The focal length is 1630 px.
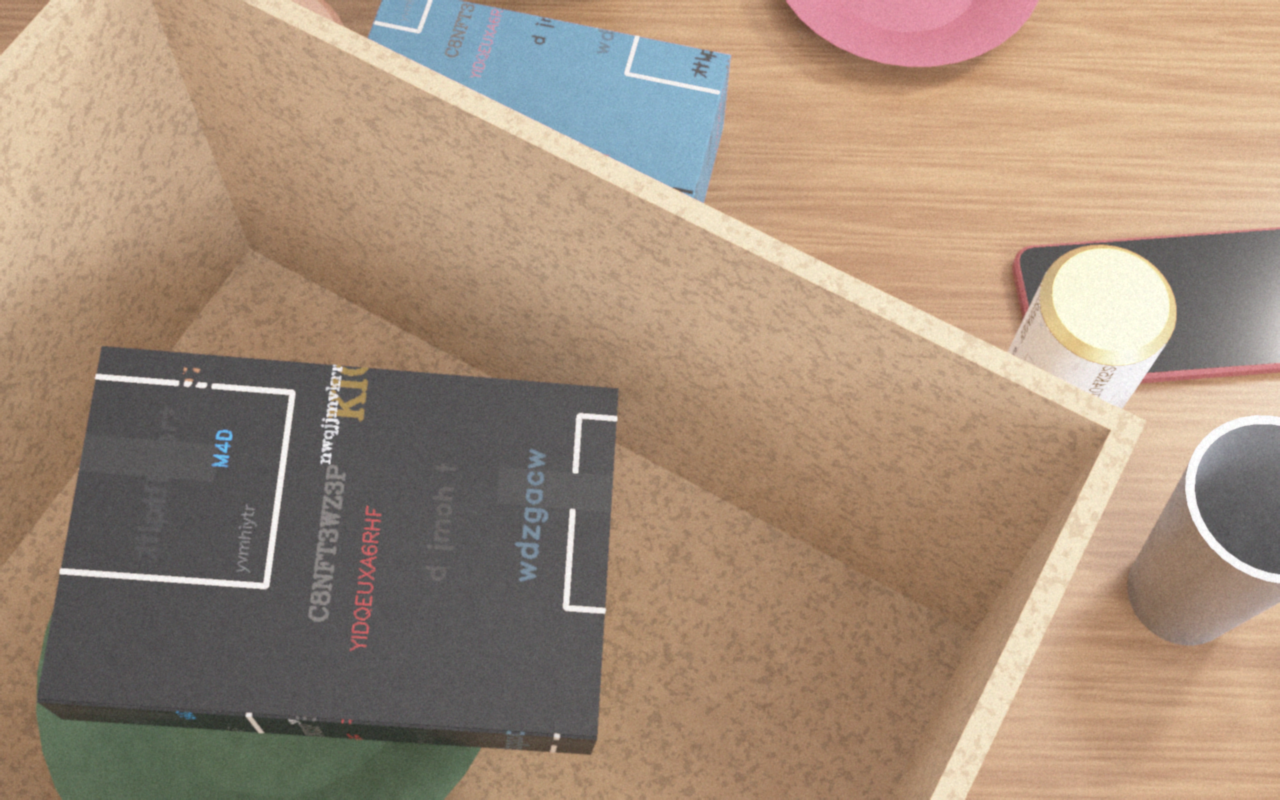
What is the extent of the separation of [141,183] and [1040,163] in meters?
0.432

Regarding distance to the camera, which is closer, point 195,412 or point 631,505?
point 195,412

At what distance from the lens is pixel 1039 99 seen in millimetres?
834

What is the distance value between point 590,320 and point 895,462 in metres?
0.133

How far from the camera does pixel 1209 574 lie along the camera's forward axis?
2.061ft

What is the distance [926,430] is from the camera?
579 millimetres

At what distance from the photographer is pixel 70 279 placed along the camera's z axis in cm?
65.9

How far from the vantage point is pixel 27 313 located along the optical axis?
2.108 feet

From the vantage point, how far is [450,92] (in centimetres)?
56.5

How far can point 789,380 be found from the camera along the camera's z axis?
603mm

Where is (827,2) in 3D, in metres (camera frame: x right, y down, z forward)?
(0.097, -0.206, 0.846)

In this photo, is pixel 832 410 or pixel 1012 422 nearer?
pixel 1012 422

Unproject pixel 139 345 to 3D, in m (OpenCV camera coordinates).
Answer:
(-0.225, -0.024, 0.734)

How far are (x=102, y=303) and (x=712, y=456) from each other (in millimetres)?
266

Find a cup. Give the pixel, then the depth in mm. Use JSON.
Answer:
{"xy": [1239, 516], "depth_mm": 693}

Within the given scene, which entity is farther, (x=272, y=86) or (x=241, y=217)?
(x=241, y=217)

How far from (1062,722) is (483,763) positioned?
247 millimetres

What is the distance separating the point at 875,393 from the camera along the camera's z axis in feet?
1.890
